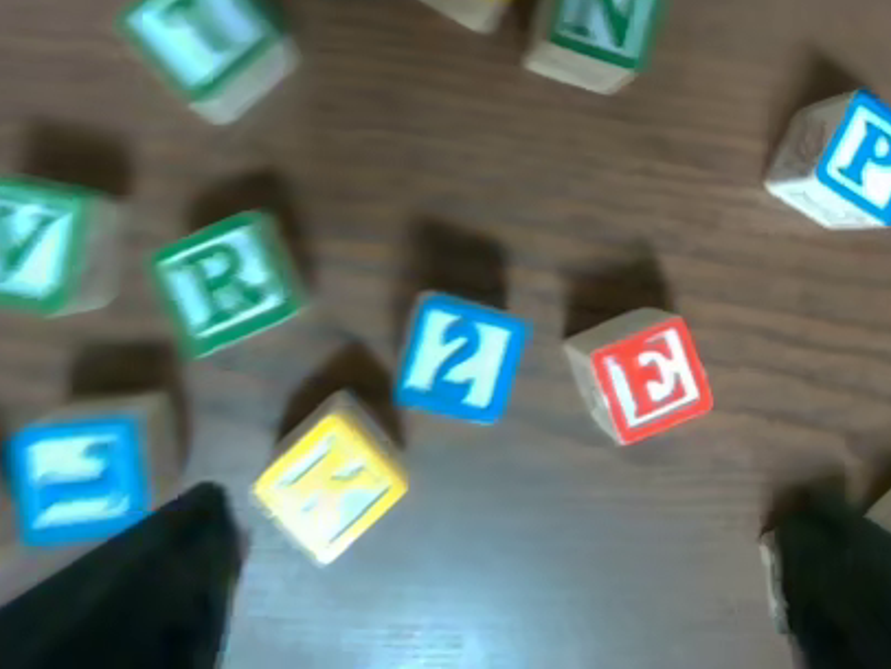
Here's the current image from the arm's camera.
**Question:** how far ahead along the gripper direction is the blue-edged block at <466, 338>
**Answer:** 9.4 cm

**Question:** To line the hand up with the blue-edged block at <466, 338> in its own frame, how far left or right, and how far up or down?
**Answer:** 0.8 cm left, 2.8 cm down

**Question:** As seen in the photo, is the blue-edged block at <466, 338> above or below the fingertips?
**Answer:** above

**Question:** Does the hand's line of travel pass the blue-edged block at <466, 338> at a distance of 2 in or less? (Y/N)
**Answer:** Y

